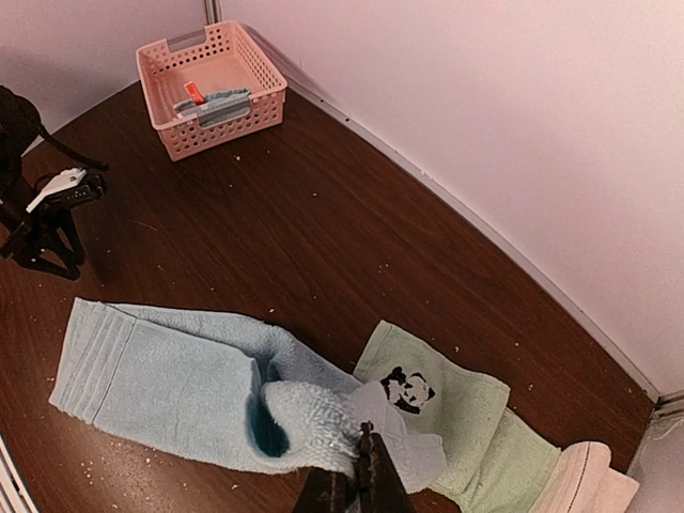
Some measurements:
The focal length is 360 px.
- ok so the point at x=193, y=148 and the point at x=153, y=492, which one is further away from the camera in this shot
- The point at x=193, y=148.
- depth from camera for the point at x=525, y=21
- Approx. 29.6 cm.
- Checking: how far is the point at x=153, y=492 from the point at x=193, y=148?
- Approx. 47.2 cm.
